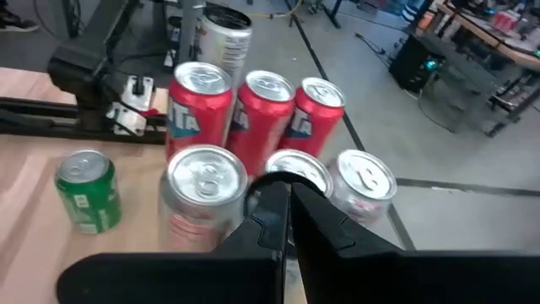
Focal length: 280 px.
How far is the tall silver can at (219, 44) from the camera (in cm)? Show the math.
Real span ≈ 5.4 cm
Endpoints: (199, 40), (247, 51)
Span in pixels = sqrt((247 - 199)^2 + (51 - 40)^2) = 49 px
Depth = focal length * real span / span in pixels = 280 * 5.4 / 49 = 30.9 cm
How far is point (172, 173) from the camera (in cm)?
18.5
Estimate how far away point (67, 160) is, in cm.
32.7
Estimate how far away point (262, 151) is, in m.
0.322
